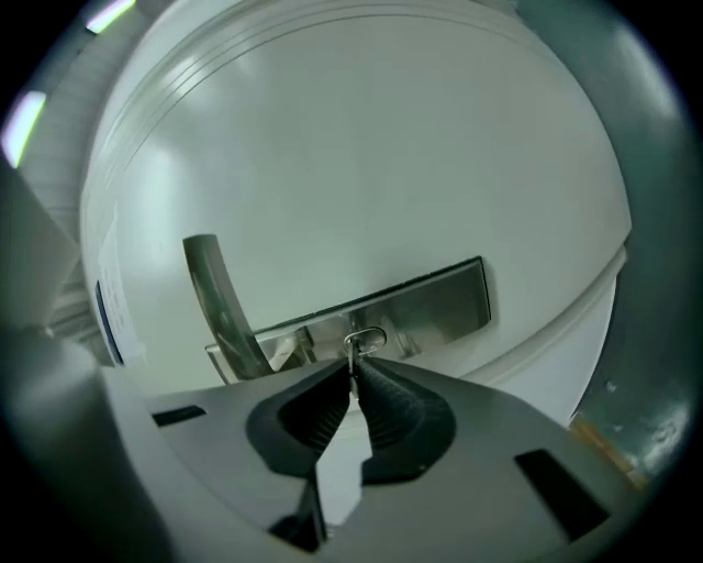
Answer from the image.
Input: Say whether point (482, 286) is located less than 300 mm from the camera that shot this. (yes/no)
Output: Yes.
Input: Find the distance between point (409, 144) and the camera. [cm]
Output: 12.9 cm.
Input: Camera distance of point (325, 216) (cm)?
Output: 14.4 cm.
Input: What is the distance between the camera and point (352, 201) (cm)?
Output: 14.1 cm.
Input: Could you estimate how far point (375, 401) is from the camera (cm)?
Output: 9.0 cm.
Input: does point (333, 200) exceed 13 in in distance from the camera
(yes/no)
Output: No.
